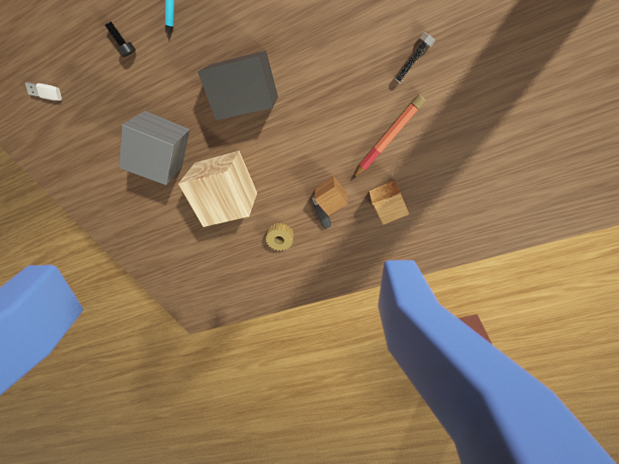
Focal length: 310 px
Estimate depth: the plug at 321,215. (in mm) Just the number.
412
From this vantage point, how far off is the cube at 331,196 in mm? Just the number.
374
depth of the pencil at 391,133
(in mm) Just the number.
347
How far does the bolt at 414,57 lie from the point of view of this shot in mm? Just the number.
304
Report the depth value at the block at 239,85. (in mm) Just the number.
292
